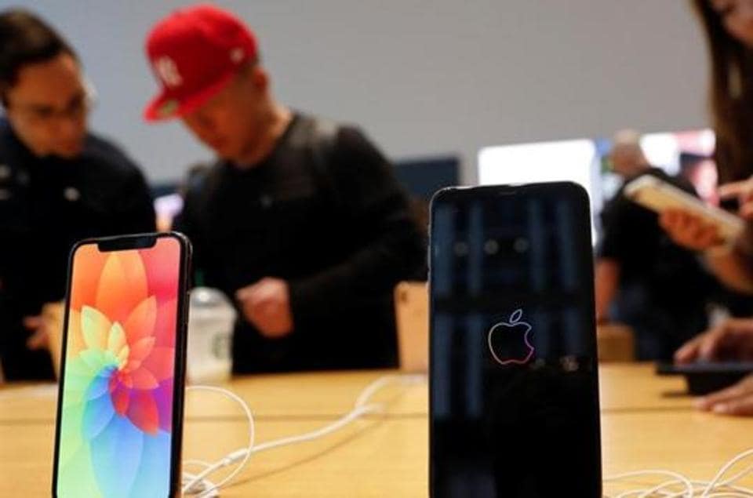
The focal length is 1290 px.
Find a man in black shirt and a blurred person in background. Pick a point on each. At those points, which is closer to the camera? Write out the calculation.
Man in black shirt: pixel (647, 267), depth ≈ 348.9 cm
Blurred person in background: pixel (283, 205), depth ≈ 253.6 cm
Comparison: 253.6 < 348.9
Closer: blurred person in background
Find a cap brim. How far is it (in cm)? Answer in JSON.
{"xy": [184, 103], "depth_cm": 253.1}
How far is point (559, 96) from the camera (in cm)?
454.6
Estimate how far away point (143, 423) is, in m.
1.43
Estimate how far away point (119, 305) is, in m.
1.47
